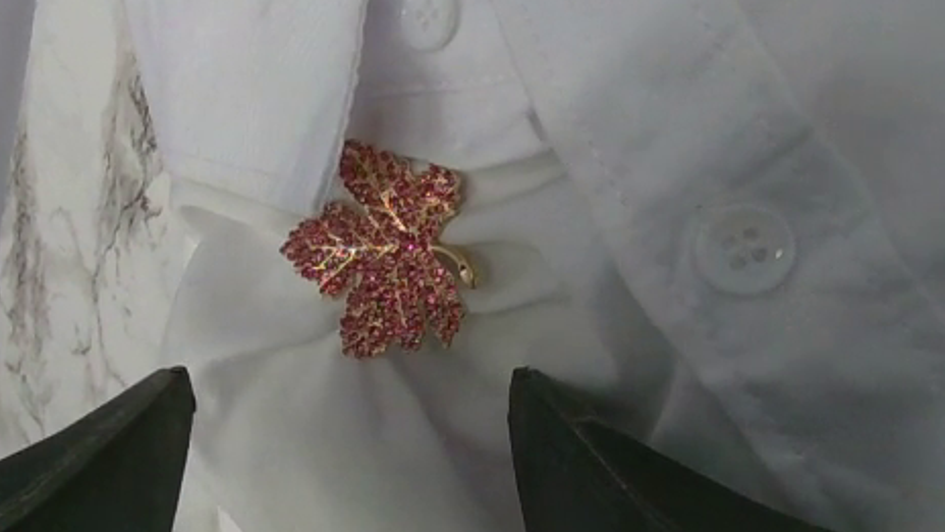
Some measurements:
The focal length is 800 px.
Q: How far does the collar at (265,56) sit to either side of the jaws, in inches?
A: 0.6 in to the left
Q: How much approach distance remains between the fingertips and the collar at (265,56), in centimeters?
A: 4.8 cm
